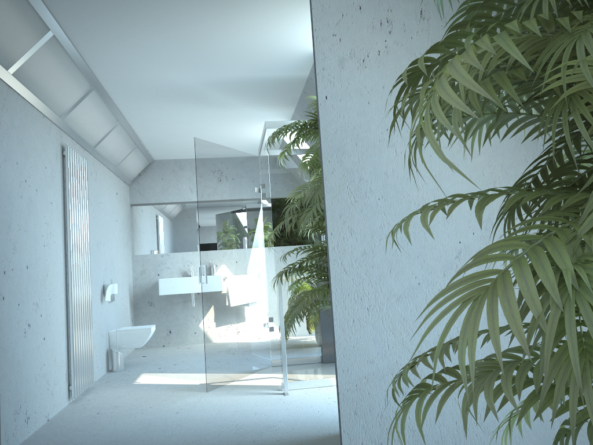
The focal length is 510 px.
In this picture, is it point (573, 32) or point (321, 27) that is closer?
point (573, 32)

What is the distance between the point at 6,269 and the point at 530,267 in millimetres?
1625

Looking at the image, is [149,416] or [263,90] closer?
[149,416]

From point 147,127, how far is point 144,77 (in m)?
0.18

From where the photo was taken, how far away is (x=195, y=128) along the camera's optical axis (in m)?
1.79

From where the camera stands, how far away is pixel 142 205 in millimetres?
1746

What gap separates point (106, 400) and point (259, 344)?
0.53 metres

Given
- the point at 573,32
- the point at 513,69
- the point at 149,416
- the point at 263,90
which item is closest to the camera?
the point at 573,32

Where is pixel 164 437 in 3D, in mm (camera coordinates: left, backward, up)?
(434, -1686, -706)

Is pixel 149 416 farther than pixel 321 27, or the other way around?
pixel 321 27

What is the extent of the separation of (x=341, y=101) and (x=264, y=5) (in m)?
0.45

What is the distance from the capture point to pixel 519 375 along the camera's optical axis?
0.69 meters

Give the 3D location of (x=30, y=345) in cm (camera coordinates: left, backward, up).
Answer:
(86, -166, -40)

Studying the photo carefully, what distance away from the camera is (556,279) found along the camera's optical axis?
1.87ft

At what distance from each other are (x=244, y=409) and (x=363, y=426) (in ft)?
1.36

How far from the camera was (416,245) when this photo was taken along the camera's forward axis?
1.84 meters

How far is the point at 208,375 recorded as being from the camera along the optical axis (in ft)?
5.65

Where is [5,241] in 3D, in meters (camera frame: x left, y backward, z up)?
(0.95, -1.68, -0.06)

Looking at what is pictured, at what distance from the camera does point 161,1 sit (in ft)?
5.97

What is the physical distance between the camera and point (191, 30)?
1.82m

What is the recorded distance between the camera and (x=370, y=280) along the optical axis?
1806 mm

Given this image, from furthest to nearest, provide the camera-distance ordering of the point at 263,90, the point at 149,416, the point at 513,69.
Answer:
the point at 263,90 > the point at 149,416 > the point at 513,69

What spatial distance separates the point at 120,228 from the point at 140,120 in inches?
14.8
